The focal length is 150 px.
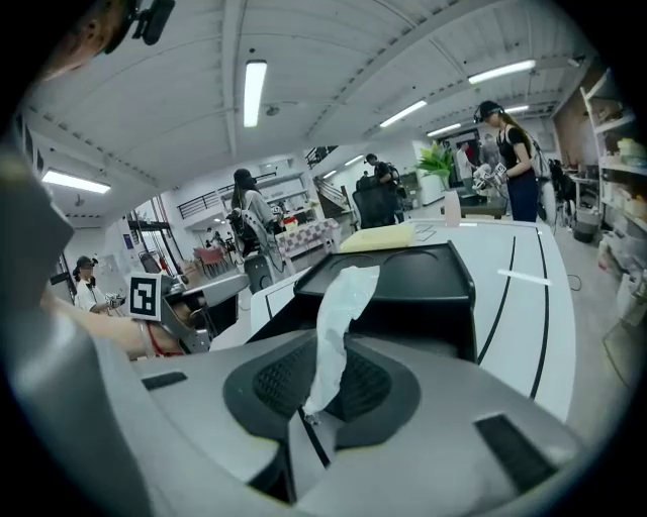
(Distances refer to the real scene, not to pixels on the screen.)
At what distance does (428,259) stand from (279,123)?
3818mm

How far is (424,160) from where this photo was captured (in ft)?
1.40

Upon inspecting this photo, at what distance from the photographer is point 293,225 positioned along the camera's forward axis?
2.16 m

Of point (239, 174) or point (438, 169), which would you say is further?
point (239, 174)

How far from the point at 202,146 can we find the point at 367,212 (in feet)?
11.22

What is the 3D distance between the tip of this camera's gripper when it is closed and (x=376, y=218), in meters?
2.15

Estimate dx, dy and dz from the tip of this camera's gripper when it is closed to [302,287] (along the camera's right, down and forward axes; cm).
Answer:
(-2.7, 0.3, 15.0)

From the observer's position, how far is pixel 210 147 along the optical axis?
7.802 feet

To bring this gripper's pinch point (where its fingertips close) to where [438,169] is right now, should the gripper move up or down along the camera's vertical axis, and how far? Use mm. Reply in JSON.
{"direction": "up", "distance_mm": 343}

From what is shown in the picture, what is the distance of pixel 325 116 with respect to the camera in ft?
8.80

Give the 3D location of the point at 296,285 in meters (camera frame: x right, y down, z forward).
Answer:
(-0.044, 0.052, 0.255)

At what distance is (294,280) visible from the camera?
1.565 ft

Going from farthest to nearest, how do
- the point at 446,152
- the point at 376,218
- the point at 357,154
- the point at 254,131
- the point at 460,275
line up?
the point at 357,154
the point at 254,131
the point at 376,218
the point at 446,152
the point at 460,275

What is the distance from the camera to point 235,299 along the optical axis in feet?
0.78

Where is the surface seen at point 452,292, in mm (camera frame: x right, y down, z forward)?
(139, 40, 132)

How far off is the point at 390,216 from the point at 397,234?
1725mm

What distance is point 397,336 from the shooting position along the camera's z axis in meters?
0.18

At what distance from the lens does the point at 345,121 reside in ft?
10.29

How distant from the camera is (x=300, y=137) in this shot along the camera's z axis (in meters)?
3.50

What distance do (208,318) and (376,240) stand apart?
45.6cm

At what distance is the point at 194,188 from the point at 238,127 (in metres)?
5.73

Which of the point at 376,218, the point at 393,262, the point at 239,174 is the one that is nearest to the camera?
the point at 393,262

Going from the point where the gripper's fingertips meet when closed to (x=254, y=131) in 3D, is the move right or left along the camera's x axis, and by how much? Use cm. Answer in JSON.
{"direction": "left", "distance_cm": 142.4}

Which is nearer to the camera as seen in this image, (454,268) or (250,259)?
(454,268)

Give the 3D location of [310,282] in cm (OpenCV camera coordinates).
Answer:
(-2.0, 4.9, 26.7)

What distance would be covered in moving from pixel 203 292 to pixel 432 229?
0.68m

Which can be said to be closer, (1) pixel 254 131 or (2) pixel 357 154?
(1) pixel 254 131
